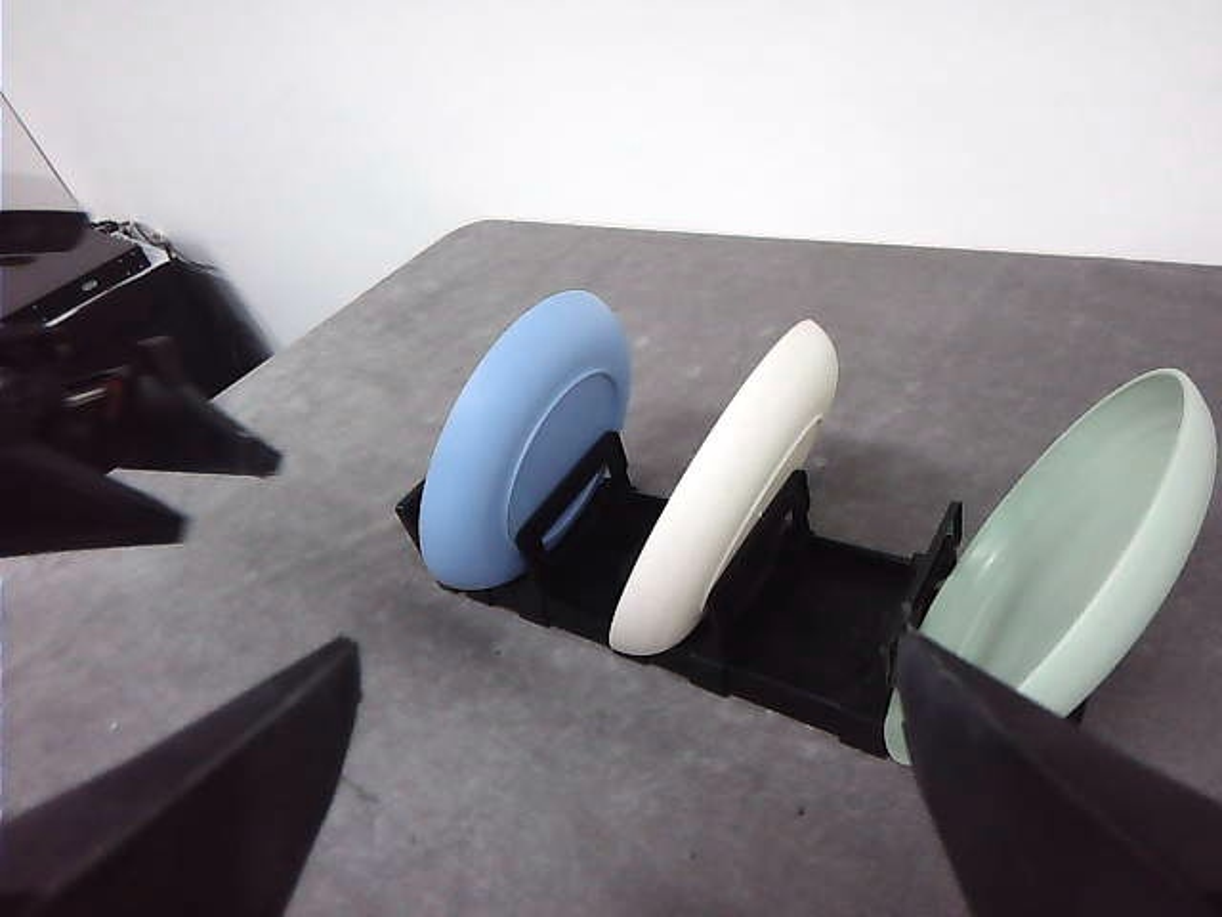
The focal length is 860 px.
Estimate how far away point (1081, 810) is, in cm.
8.0
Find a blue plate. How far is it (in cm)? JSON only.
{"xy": [545, 392], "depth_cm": 46.7}
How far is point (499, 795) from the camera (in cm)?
46.4
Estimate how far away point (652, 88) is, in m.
0.852
